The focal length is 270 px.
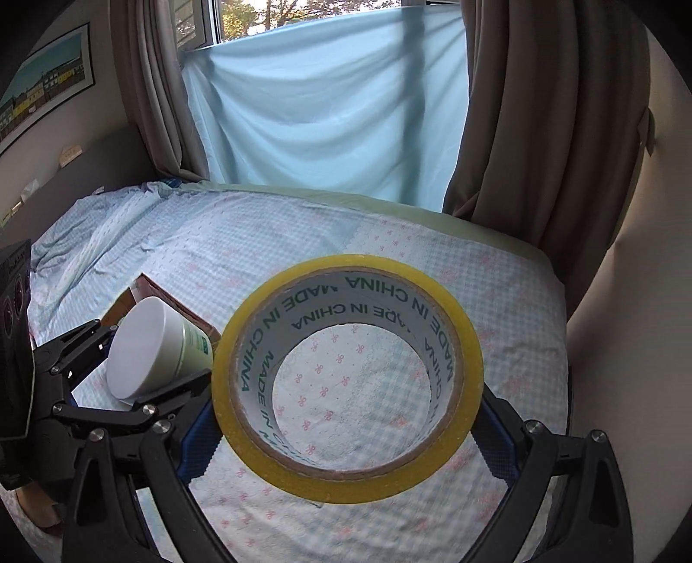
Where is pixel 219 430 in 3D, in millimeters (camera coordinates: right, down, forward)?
(-48, 51, 83)

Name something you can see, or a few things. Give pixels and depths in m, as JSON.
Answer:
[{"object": "yellow tape roll", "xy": [346, 485], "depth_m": 0.062}, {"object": "light blue sheet", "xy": [329, 100], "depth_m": 0.737}]

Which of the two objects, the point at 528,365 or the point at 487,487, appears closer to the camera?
the point at 487,487

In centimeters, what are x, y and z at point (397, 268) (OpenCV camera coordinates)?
(2.0, -1.1, 10.4)

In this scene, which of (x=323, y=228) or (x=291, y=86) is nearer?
(x=323, y=228)

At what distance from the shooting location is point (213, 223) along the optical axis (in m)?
0.73

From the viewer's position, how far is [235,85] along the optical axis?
0.79 m

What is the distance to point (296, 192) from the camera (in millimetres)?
793

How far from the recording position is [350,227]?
638 millimetres

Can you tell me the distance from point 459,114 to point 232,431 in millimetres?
879

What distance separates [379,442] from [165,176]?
1.46m

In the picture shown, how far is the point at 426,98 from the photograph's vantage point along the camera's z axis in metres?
0.61

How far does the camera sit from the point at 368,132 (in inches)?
30.73

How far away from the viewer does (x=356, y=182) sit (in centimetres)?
95.1

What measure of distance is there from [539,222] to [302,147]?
881mm

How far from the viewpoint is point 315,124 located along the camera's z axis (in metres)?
0.83

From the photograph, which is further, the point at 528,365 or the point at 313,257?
the point at 313,257

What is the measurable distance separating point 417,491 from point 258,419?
0.31 meters
